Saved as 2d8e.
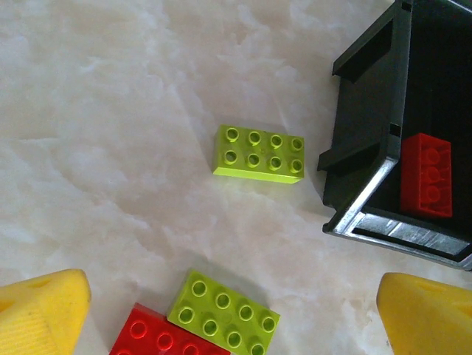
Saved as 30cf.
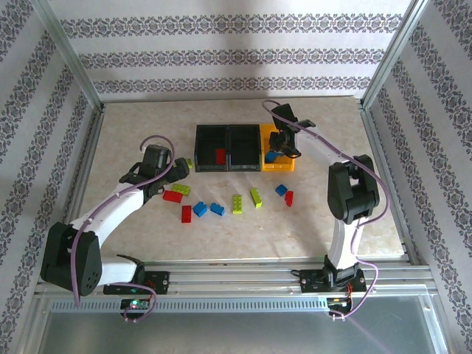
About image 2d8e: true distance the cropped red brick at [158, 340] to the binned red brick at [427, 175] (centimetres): 22.8
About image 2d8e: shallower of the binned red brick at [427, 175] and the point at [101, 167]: point at [101, 167]
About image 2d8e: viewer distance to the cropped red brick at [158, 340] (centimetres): 16.0
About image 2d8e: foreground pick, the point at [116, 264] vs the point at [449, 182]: point at [116, 264]
